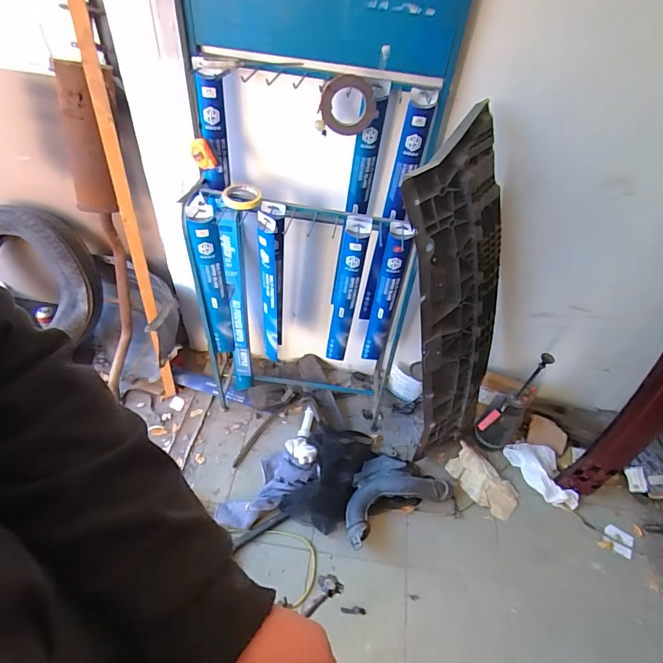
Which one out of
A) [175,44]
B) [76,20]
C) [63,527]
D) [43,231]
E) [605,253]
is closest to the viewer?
[63,527]

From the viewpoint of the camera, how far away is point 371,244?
122.5 cm

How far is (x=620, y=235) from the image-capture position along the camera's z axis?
48.18 inches

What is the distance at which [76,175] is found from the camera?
1317 millimetres

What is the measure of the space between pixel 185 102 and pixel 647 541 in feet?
6.37

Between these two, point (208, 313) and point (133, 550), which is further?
point (208, 313)

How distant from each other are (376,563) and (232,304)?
916mm

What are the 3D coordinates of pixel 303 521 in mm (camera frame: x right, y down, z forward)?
(-89, 612, 1345)

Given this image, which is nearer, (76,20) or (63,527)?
(63,527)

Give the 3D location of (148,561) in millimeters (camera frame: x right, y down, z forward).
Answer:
(-125, 157, 286)

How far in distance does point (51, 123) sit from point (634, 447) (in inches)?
80.07

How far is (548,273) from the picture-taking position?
1.37 metres

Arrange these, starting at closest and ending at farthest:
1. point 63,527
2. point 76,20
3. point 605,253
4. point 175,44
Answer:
point 63,527 < point 175,44 < point 76,20 < point 605,253

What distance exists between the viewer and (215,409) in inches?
62.60

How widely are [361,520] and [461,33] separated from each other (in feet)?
4.32

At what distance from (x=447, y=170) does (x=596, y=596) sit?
1.36 metres

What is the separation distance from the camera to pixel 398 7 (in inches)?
33.77

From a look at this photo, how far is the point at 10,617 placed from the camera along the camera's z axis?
0.20 metres

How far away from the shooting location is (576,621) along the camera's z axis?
124.3 centimetres

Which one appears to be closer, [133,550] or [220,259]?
[133,550]

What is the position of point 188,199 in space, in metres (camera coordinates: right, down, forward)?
(-0.361, -0.333, 1.054)

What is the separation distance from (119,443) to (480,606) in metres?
1.34

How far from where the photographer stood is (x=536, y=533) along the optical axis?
1403 mm
